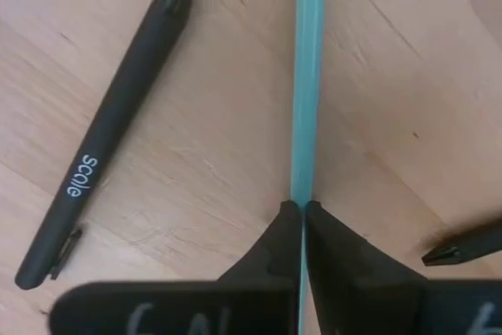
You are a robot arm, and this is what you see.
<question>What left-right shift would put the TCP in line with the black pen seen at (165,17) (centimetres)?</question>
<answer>My estimate is 4.0 centimetres to the left.</answer>
